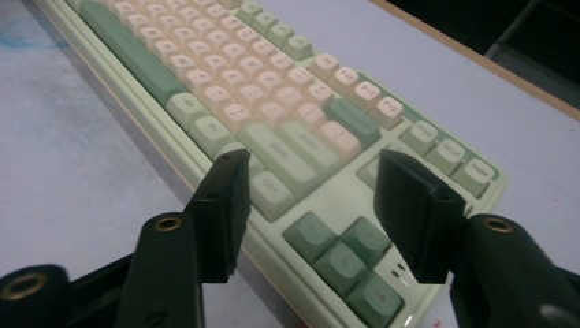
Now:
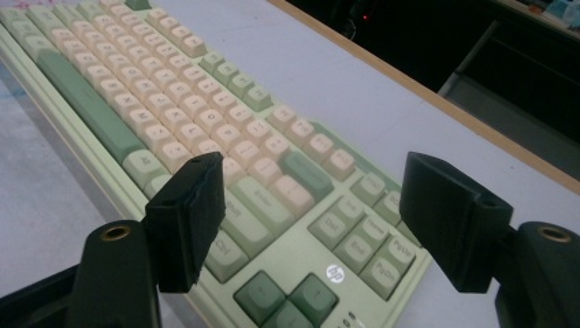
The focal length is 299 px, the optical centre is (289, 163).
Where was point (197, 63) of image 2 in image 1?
[234, 14]
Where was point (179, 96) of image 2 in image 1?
[219, 43]
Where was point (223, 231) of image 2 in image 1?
[270, 172]
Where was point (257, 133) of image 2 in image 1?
[300, 80]
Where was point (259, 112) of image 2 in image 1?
[300, 62]
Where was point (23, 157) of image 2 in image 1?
[71, 103]
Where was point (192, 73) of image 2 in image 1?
[230, 22]
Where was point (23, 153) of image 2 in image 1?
[71, 99]
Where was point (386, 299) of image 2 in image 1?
hidden
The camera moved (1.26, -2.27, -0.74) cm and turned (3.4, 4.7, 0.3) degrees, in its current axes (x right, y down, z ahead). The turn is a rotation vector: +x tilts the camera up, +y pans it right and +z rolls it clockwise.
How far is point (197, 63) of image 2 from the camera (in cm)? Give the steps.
Match in image 1: (234, 14)
Lens distortion: small
With the camera's turn undone = (234, 14) rotated by (-3.4, -4.7, -0.3) degrees = (209, 33)
Parallax in y = 33 - 63 = -30 px
Pixels from centre = 33 - 163 = -130 px
Depth = (focal length * move down - pixels from centre * move ahead) / parallax = (299 * (-2.27) - (-130) * (-0.74)) / (-30) = (-678.73 - 96.2) / (-30) = -774.93 / (-30) = 25.8 cm
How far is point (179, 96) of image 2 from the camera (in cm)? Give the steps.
Match in image 1: (219, 43)
Lens distortion: small
With the camera's turn undone = (219, 43) rotated by (-3.4, -4.7, -0.3) degrees = (194, 61)
Parallax in y = 61 - 96 = -35 px
Pixels from centre = 61 - 163 = -102 px
Depth = (focal length * move down - pixels from centre * move ahead) / parallax = (299 * (-2.27) - (-102) * (-0.74)) / (-35) = (-678.73 - 75.48) / (-35) = -754.21 / (-35) = 21.5 cm
